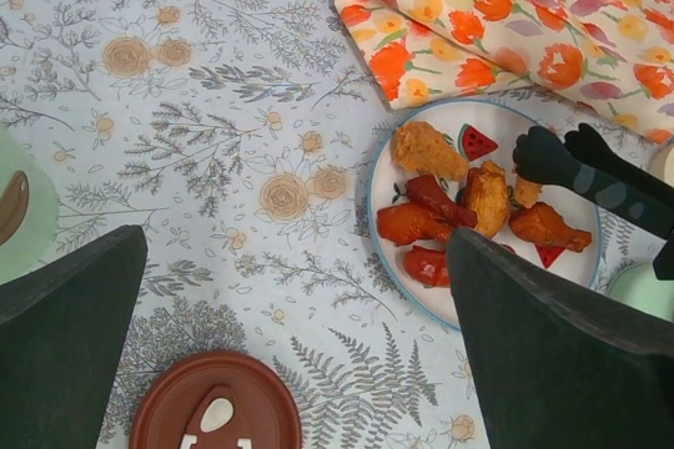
If a card slides sideways across the lens and the food @ (421, 152) is still visible after the dark red lid @ (219, 374) is hidden, which side did the card come from, left or right?
(A) left
(B) right
-> A
Tap the dark red lid @ (219, 374) on its left side, camera view. Does the dark red lid @ (219, 374) end up farther or closer, relative to the food @ (421, 152)?
(A) farther
(B) closer
-> B
Rotating the picture 90 degrees counterclockwise, which would sit farther right, the food @ (421, 152) or the dark red lid @ (219, 374)?
(A) the dark red lid
(B) the food
-> A
If y grows downward from the top of the photo, does the dark red lid @ (219, 374) have a bigger y than the food @ (421, 152)?
(A) no
(B) yes
-> B
